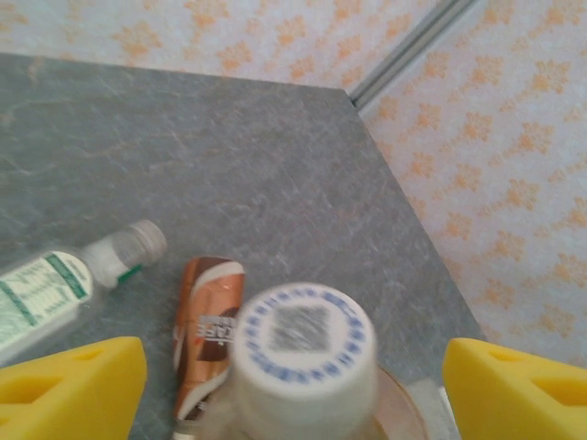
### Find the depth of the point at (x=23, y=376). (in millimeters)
71 millimeters

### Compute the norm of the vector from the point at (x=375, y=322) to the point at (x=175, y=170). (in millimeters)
331 millimeters

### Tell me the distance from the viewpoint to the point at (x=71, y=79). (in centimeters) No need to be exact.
40 centimeters

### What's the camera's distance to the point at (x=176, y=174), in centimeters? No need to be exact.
42 centimeters

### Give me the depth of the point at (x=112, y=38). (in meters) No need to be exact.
0.42 meters

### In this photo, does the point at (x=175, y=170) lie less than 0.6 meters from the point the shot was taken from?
yep

